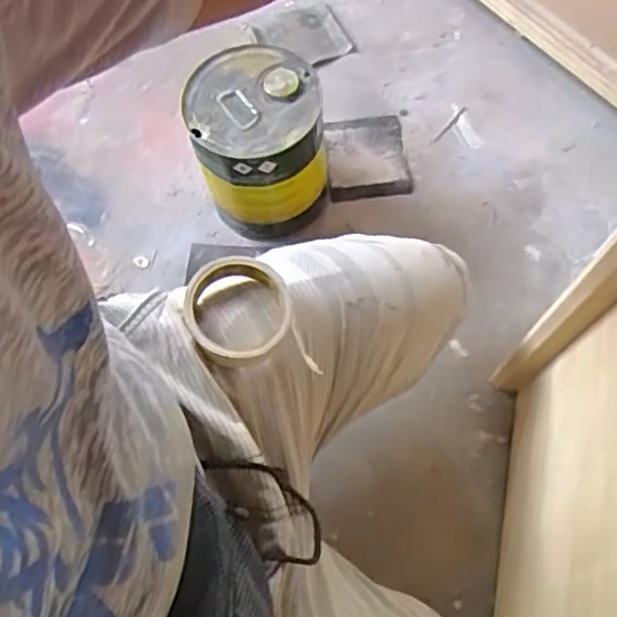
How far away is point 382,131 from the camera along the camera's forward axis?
998mm

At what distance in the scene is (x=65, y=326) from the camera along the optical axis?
346mm

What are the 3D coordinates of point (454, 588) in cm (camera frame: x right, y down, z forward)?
(15.9, 30.4, 75.4)

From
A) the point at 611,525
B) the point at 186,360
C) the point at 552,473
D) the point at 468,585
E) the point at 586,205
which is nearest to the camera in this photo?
the point at 611,525

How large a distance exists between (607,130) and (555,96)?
9.0 centimetres

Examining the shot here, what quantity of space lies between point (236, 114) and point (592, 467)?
0.523m

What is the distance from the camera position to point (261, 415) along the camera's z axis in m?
0.576

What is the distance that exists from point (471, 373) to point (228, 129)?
1.364 ft

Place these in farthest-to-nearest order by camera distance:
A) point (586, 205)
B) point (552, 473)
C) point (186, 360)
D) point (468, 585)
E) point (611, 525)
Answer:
point (586, 205)
point (468, 585)
point (552, 473)
point (186, 360)
point (611, 525)

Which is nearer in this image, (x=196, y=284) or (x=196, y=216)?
(x=196, y=284)

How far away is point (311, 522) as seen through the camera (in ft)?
1.943

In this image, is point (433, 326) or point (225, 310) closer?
point (225, 310)

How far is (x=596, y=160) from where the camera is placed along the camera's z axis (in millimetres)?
951

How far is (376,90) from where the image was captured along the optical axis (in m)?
1.005

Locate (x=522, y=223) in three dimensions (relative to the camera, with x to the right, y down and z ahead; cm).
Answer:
(29.7, -11.8, 93.3)

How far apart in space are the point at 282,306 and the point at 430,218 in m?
0.427

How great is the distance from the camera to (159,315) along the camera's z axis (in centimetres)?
54.2

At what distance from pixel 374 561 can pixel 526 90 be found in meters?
0.697

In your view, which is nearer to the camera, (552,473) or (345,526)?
(552,473)

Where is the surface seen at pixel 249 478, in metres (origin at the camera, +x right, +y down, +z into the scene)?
(-0.045, 0.130, 0.531)

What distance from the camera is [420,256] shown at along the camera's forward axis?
0.674 meters

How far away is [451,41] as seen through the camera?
1049 millimetres

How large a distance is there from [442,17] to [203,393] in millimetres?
807
